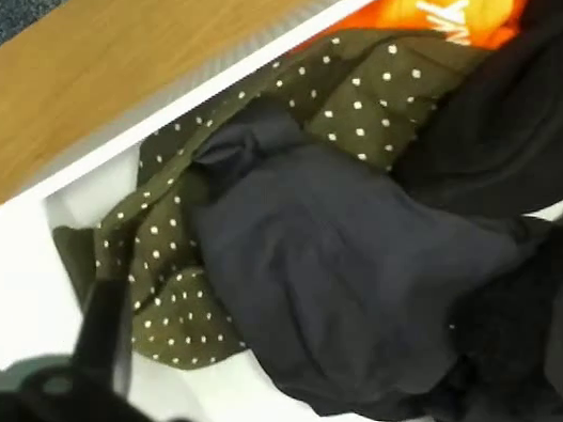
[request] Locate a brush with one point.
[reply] not in frame
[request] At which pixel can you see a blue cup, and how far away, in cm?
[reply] blue cup not visible
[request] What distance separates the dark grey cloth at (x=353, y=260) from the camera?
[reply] 42.8 centimetres
